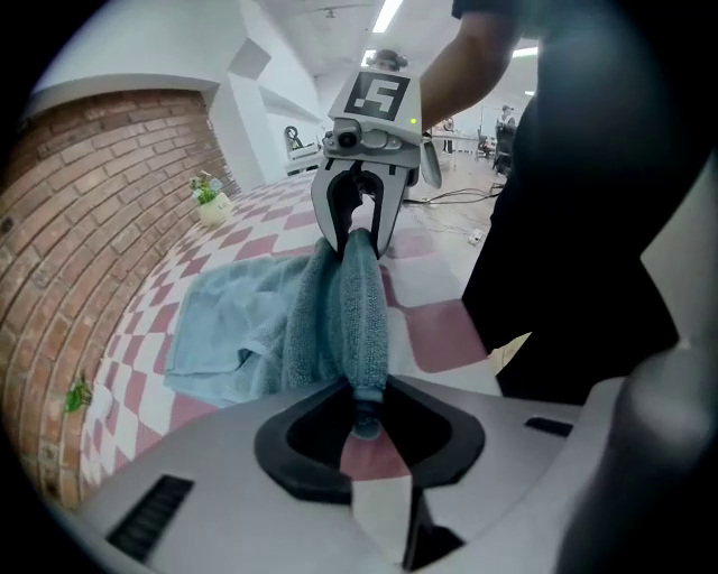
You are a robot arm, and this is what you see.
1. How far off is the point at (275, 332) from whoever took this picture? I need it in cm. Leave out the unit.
13.8
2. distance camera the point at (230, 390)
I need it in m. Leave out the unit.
0.127
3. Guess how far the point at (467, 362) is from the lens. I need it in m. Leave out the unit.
0.122
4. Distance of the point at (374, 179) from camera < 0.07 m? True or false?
false
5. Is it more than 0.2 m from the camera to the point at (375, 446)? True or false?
false
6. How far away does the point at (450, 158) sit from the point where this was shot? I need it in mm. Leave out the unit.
3676
